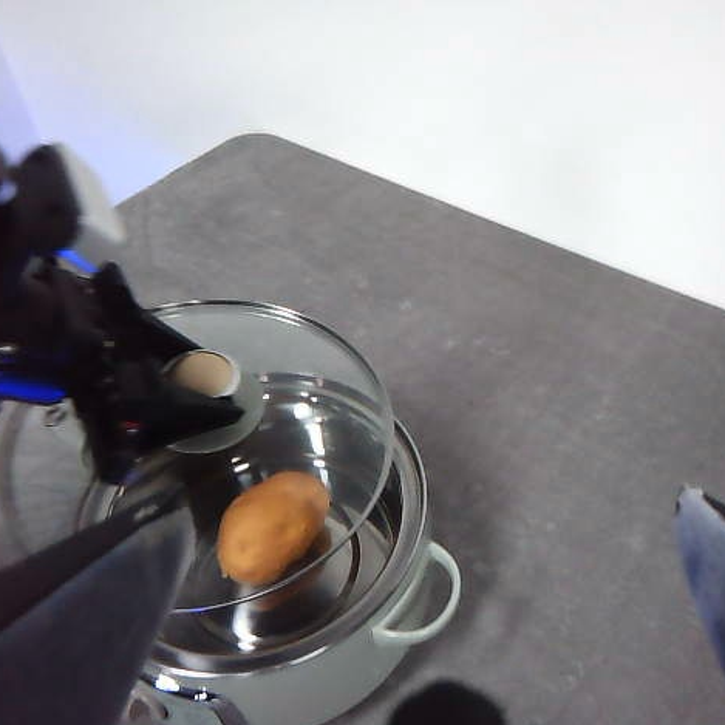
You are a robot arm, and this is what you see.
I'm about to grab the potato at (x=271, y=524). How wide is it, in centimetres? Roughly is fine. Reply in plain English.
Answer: 6 cm
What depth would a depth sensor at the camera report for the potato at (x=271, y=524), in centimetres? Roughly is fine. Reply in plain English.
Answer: It's 51 cm away.
